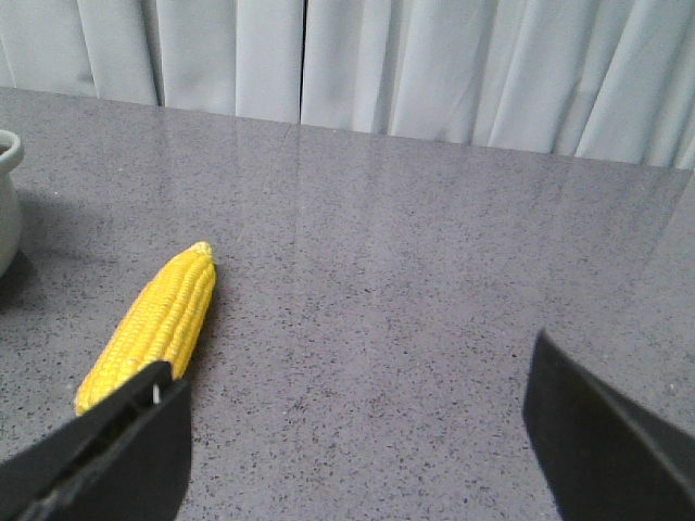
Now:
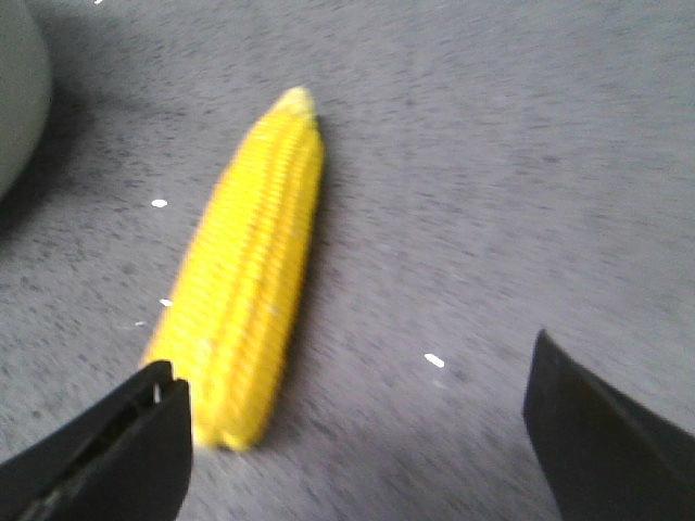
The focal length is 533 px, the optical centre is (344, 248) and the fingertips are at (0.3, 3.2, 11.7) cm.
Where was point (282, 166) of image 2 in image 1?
[189, 278]
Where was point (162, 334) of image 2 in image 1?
[91, 376]
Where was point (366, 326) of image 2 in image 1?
[238, 382]
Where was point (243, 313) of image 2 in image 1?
[156, 349]
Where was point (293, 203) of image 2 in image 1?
[194, 298]
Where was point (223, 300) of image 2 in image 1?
[142, 341]
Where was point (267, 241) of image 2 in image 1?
[175, 315]
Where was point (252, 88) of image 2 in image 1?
[168, 247]
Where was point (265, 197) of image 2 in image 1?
[176, 292]
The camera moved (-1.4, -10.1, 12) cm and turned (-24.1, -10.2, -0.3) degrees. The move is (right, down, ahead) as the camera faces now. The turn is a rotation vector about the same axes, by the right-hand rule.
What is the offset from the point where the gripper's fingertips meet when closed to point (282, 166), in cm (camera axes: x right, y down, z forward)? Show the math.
In image 1: (189, 278)
Lens distortion: small
Without the rotation = (189, 278) rotated by (24.1, 10.2, 0.3) degrees = (283, 47)
Disparity in y = 47 - 166 = -119 px
Pixels from centre = 47 - 248 = -201 px
Depth = (focal length * move down - pixels from centre * move ahead) / disparity = (533 * (-10.1) - (-201) * 12) / (-119) = (-5383.3 - (-2412)) / (-119) = -2971.3 / (-119) = 25.0 cm
Right of the camera = (x - centre x) * depth / focal length = (282 - 344) * 25.0 / 533 = -2.9 cm
Down from the camera = (y - centre y) * depth / focal length = (166 - 248) * 25.0 / 533 = -3.8 cm
From the fingertips = (right, down, depth) - fingertips = (-2.9, -3.8, 25.0) - (0.3, 3.2, 11.7) = (-3.2, -7.0, 13.3) cm
Is that point where the fingertips would close? no
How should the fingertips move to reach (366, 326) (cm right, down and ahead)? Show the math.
In image 1: (238, 382)
Lens distortion: small
Without the rotation = (238, 382) rotated by (24.1, 10.2, 0.3) degrees = (336, 153)
Disparity in y = 153 - 326 = -173 px
Pixels from centre = 153 - 248 = -95 px
Depth = (focal length * move down - pixels from centre * move ahead) / disparity = (533 * (-10.1) - (-95) * 12) / (-173) = (-5383.3 - (-1140)) / (-173) = -4243.3 / (-173) = 24.5 cm
Right of the camera = (x - centre x) * depth / focal length = (366 - 344) * 24.5 / 533 = 1.0 cm
Down from the camera = (y - centre y) * depth / focal length = (326 - 248) * 24.5 / 533 = 3.6 cm
From the fingertips = (right, down, depth) - fingertips = (1.0, 3.6, 24.5) - (0.3, 3.2, 11.7) = (0.7, 0.4, 12.8) cm
Is that point where the fingertips would close? no
